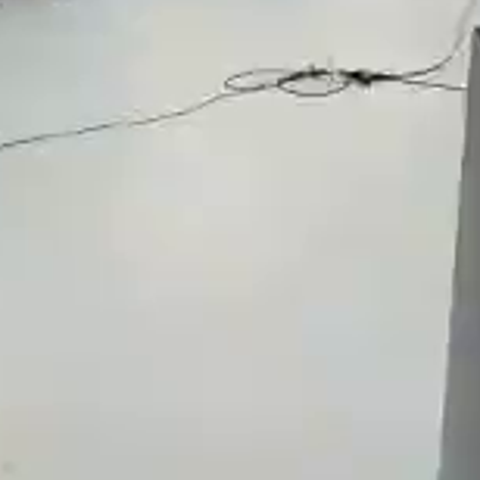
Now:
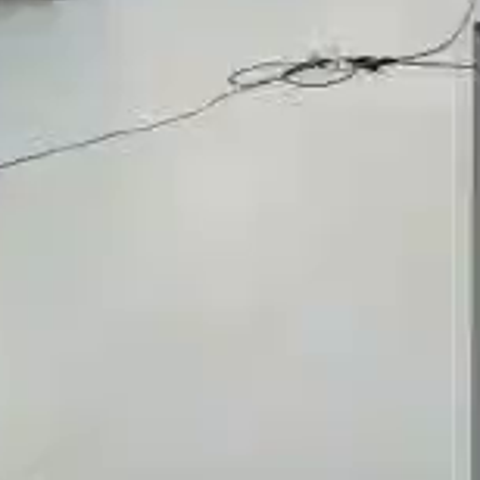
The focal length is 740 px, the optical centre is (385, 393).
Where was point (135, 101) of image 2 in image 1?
[129, 96]
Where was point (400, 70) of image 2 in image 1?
[393, 86]
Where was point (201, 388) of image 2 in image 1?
[180, 373]
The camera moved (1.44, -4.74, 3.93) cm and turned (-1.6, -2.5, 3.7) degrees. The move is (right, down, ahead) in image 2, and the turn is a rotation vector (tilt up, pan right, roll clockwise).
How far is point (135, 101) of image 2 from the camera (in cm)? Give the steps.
In image 1: (129, 96)
Lens distortion: small
Corrected for the turn = (129, 96) rotated by (1.6, 2.5, -3.7) degrees = (143, 92)
Disparity in y = 92 − 101 = -9 px, too small to triangulate
Depth by eye ≈ 263.7 cm
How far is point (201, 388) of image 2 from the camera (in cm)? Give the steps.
In image 1: (180, 373)
Lens distortion: small
Corrected for the turn = (180, 373) rotated by (1.6, 2.5, -3.7) degrees = (213, 365)
Disparity in y = 365 − 388 = -23 px
Pixels from centre = 365 − 393 = -28 px
Depth = (focal length × move down − pixels from centre × move ahead) ÷ disparity = (740 × (-4.74) − (-28) × 3.93) ÷ (-23) = (-3507.6 − (-110.04)) ÷ (-23) = -3397.56 ÷ (-23) = 147.7 cm
